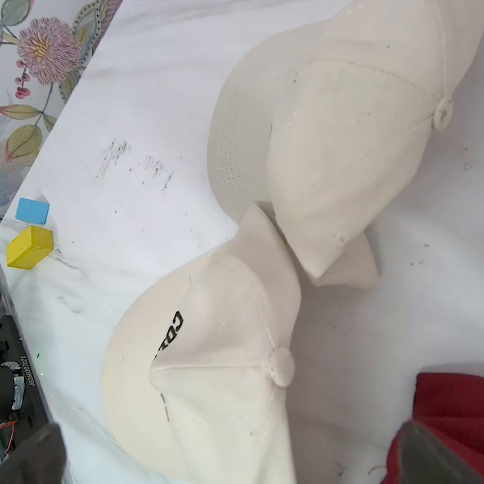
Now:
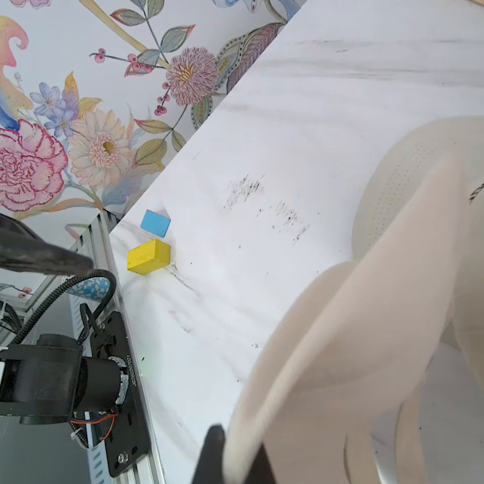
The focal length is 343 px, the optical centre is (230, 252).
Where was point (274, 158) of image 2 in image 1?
[137, 114]
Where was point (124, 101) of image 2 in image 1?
out of view
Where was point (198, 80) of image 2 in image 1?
[57, 54]
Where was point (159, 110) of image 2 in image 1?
[21, 93]
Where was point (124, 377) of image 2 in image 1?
[19, 379]
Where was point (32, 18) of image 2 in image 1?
out of view
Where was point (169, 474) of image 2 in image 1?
[77, 464]
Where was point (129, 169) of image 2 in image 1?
[3, 163]
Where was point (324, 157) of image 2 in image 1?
[180, 101]
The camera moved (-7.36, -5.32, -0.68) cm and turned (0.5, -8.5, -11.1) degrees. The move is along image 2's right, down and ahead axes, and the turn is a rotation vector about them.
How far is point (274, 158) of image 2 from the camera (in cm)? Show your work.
Match in image 1: (137, 114)
Lens distortion: small, but non-square pixels can throw off triangulation
Depth by eye: about 42.9 cm
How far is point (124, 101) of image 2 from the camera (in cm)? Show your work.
Match in image 1: out of view, so can't triangulate
Depth by eye: about 54.8 cm
